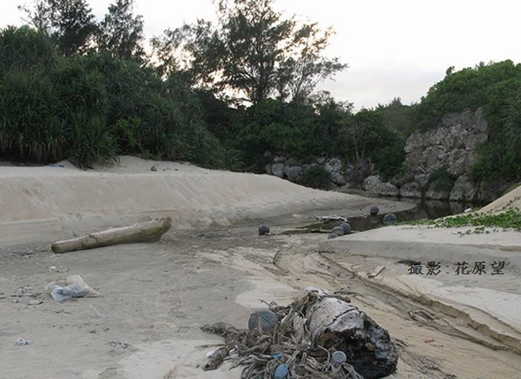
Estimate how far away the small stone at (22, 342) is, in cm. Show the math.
Edge pixels: (14, 342), (30, 342)
Actual span ≈ 14.6 cm
Span in pixels = 30 - 14 = 16 px
Focal length ≈ 540 px
Distance from the camera = focal length · actual span / span in pixels = 540 · 14.6 / 16 = 492.8 cm
